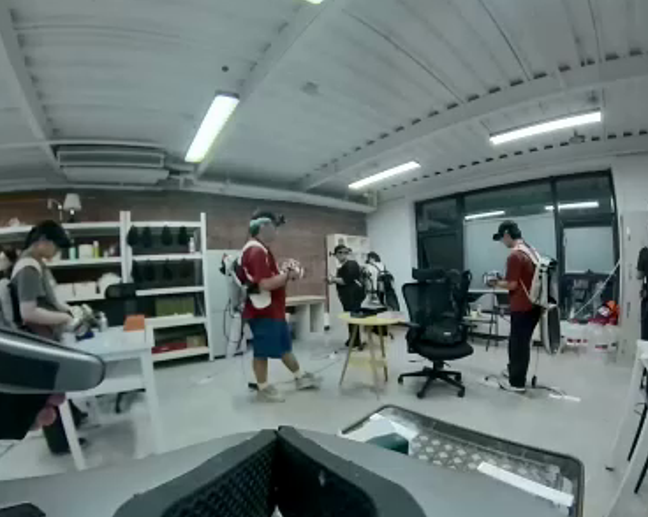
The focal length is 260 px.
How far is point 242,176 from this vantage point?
4573 millimetres

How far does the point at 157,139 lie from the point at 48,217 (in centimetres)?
189.0

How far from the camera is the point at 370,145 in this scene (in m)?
3.819

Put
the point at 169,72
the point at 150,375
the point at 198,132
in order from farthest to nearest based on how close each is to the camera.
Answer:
the point at 198,132 → the point at 169,72 → the point at 150,375

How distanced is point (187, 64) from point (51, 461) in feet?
10.530

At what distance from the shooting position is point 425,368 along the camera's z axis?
268.7cm

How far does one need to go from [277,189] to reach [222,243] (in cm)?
130.5

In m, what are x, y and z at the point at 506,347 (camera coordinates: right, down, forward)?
(2.842, 1.249, 3.653)

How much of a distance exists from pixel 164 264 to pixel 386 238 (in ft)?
14.910

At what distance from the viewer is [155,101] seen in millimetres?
2197

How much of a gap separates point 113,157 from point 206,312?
7.767ft

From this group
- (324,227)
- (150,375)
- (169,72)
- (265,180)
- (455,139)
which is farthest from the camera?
(324,227)

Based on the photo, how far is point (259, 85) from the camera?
6.617 ft

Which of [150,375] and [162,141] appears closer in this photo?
[150,375]

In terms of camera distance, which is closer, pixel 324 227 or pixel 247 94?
pixel 247 94

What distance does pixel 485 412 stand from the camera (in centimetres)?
188.9

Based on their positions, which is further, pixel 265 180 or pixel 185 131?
pixel 265 180

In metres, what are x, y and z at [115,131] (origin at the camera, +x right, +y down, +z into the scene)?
(-2.330, -1.602, 2.440)

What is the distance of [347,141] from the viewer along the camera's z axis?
3.730m

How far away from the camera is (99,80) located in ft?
5.442

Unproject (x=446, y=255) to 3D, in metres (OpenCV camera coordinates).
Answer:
(2.399, -0.092, 5.173)

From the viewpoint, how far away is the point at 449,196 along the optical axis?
522.4 cm

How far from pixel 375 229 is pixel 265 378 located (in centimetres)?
470.6
